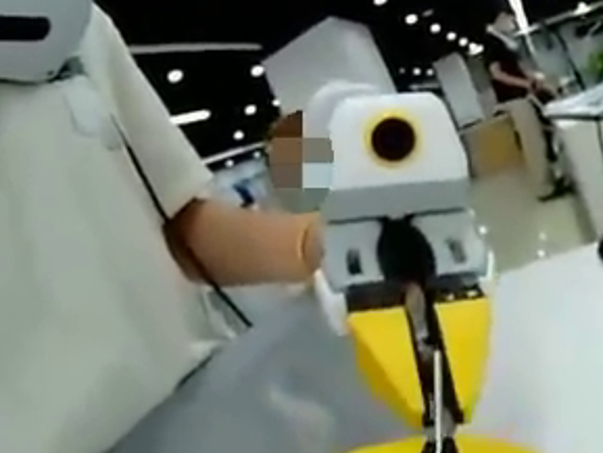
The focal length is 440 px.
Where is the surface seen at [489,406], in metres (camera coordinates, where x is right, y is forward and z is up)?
(0.144, 0.310, -0.146)

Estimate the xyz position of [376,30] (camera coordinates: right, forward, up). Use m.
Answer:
(0.818, 5.094, 2.450)

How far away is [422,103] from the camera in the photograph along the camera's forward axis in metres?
0.201

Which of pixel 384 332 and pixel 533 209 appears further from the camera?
pixel 533 209

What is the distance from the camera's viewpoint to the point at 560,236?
2.417 meters

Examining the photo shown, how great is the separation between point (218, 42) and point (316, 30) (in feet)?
3.388

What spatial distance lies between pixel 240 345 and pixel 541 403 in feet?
0.740

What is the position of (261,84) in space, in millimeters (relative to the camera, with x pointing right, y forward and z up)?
(-544, 5205, 1701)

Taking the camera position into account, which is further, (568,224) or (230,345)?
(568,224)

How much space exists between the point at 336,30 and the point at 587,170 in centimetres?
323.1

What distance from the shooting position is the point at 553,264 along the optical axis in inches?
19.17

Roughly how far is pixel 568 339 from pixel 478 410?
4.23 inches

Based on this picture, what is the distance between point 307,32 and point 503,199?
2.700 metres

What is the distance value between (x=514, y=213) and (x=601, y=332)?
341.7cm

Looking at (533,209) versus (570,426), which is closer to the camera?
(570,426)

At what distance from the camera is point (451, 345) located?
12.9cm

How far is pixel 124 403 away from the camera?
0.236 metres

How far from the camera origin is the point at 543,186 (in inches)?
129.42

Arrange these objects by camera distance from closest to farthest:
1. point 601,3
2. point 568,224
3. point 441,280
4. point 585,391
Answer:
point 441,280 → point 585,391 → point 568,224 → point 601,3

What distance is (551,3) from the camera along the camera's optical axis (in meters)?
4.521

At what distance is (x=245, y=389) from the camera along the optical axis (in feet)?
0.916

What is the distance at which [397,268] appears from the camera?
213mm

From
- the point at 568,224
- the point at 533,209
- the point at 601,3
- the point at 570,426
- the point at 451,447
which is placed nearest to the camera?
the point at 451,447
